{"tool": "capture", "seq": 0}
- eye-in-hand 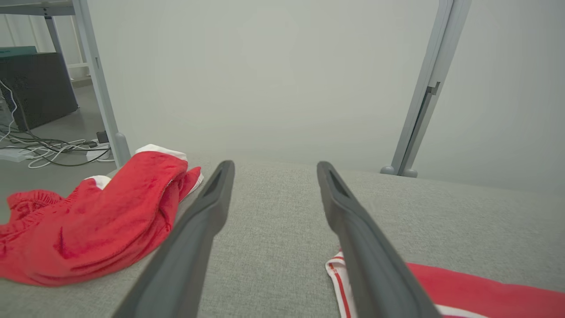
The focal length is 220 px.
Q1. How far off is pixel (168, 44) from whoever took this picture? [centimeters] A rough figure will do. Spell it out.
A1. sixty-four centimetres

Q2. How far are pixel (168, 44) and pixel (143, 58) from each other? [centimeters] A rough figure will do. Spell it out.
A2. eleven centimetres

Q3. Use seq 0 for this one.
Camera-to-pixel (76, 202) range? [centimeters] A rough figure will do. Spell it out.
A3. twenty-five centimetres

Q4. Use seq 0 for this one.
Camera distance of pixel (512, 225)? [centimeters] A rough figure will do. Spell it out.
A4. twenty-eight centimetres

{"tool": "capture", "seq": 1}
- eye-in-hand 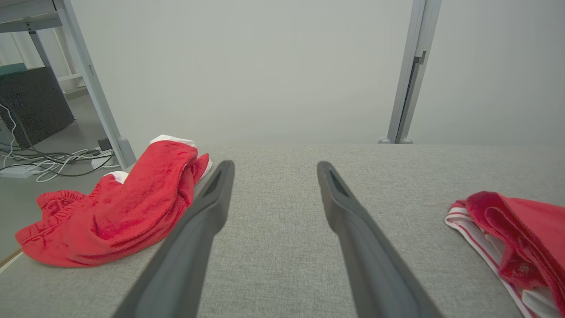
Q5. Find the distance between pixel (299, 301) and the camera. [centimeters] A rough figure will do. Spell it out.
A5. eighteen centimetres

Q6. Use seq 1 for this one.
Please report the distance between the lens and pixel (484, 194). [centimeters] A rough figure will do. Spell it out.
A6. twenty centimetres

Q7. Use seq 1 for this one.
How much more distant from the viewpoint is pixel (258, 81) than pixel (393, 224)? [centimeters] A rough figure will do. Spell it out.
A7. forty-four centimetres

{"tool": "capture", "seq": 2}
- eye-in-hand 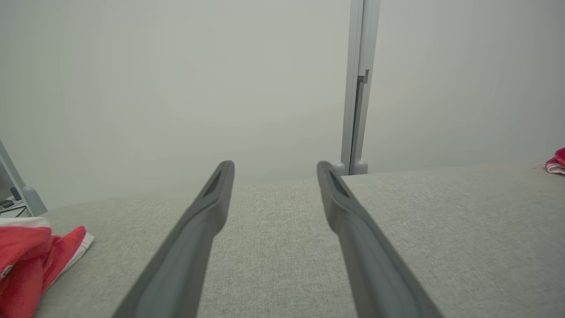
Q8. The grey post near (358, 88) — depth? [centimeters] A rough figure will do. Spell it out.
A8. fifty-nine centimetres

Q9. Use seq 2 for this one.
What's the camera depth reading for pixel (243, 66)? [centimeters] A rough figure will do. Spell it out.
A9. fifty-three centimetres

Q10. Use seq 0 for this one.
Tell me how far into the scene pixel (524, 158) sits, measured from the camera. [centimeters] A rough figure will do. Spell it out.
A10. sixty-one centimetres

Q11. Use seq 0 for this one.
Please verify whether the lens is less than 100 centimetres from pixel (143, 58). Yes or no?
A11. yes

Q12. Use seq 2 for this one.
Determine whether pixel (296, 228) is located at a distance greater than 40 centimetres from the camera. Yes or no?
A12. no

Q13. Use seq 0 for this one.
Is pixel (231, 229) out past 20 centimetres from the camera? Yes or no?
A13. yes

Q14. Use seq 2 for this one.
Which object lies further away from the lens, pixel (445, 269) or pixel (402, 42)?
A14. pixel (402, 42)

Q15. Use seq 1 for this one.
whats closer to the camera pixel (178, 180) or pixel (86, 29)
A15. pixel (178, 180)

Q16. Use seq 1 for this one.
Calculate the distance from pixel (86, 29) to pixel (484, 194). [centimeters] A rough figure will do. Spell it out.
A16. one hundred two centimetres

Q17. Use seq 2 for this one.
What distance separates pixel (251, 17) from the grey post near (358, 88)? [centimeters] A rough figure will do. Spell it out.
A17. thirty-three centimetres

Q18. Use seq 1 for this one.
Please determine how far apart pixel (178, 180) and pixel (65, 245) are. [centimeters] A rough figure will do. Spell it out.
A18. thirteen centimetres

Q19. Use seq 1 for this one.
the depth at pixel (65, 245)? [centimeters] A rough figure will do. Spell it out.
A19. twenty-two centimetres

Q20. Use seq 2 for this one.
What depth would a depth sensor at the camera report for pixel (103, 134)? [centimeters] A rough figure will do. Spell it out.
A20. fifty-eight centimetres

